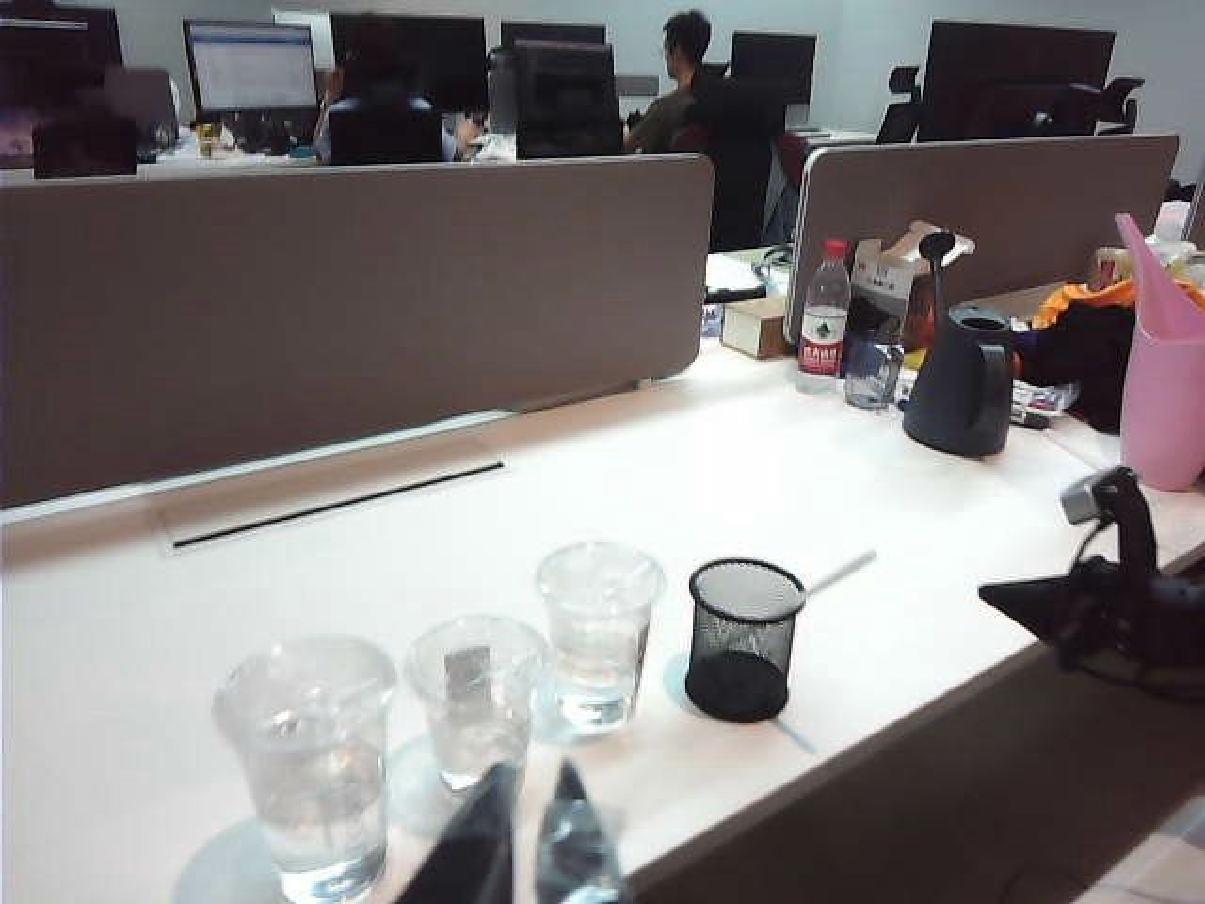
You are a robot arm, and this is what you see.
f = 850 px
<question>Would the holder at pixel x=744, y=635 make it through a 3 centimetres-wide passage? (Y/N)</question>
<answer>N</answer>
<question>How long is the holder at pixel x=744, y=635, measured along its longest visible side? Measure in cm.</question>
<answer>13</answer>
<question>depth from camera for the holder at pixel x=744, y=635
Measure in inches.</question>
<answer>25</answer>
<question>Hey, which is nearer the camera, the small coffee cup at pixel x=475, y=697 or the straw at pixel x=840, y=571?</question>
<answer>small coffee cup</answer>
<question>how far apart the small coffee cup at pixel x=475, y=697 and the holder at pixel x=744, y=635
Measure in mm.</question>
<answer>215</answer>
